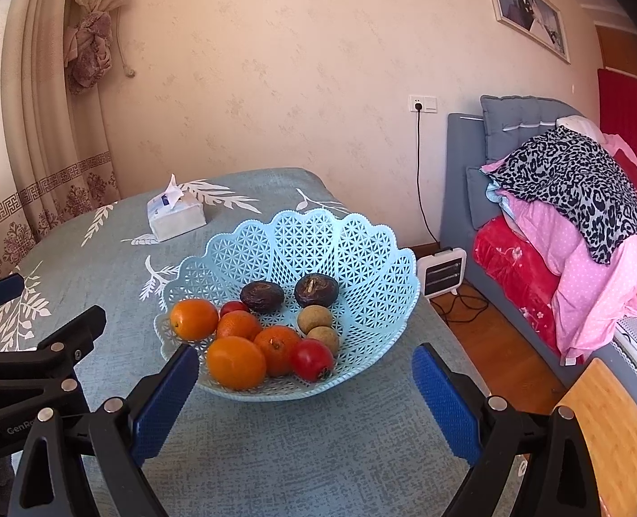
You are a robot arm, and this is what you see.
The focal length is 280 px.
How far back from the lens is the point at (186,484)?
approximately 11.7cm
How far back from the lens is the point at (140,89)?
approximately 86.8cm
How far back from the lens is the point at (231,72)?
approximately 96.0cm
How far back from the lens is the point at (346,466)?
approximately 13.0cm
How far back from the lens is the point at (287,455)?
approximately 14.2cm
